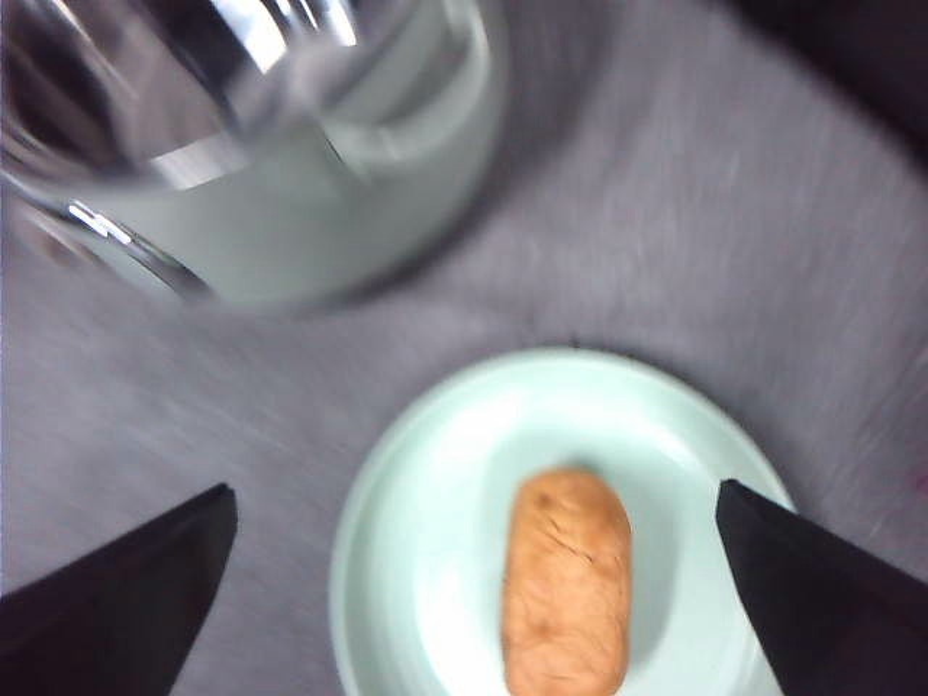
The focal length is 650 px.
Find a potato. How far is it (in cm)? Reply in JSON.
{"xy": [569, 564], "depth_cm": 24.3}
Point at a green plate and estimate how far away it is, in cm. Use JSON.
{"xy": [421, 543], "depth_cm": 30.6}
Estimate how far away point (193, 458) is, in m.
0.354
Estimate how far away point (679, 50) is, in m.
0.360
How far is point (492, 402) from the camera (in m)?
0.311
